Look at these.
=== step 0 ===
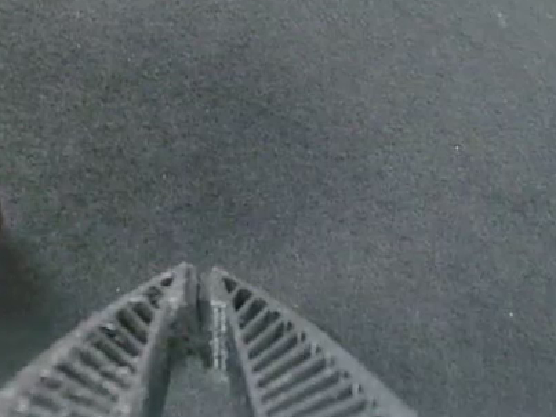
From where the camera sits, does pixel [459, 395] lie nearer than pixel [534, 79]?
yes

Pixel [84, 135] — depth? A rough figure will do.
22 cm

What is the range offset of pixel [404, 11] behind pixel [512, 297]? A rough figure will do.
6 cm

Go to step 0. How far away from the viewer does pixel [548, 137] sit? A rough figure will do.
28 cm

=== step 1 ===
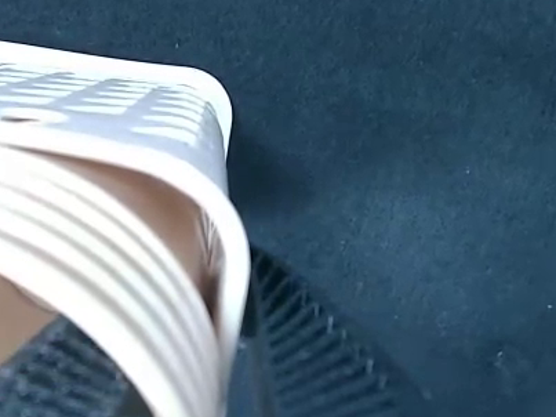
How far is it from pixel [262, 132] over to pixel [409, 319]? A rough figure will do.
11 cm

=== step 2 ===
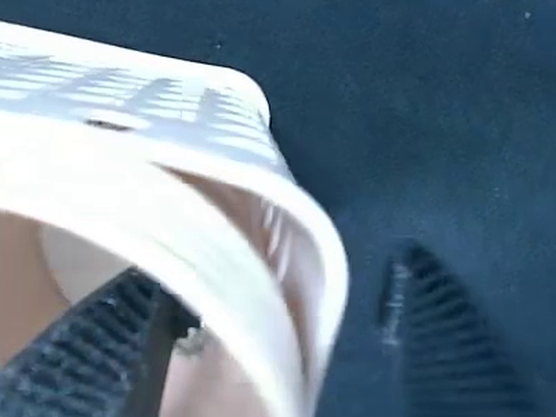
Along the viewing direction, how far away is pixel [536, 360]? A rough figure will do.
30 cm

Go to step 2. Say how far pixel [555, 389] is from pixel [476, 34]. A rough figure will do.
17 cm

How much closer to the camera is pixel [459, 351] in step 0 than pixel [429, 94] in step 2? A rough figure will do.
4 cm

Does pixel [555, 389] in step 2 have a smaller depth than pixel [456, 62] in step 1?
no

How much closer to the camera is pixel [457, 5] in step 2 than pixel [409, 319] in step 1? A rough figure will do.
4 cm

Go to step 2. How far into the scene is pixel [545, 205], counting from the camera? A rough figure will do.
28 cm

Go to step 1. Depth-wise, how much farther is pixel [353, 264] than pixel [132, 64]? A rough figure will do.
4 cm

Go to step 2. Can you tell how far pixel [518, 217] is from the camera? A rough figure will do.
28 cm

